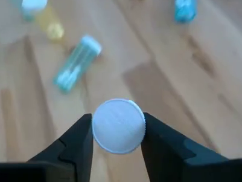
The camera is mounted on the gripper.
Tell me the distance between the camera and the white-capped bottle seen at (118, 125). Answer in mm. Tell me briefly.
Around 91 mm.

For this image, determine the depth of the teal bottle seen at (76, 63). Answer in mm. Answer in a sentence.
Its depth is about 221 mm.

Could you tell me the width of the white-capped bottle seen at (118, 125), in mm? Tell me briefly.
Looks like 25 mm.

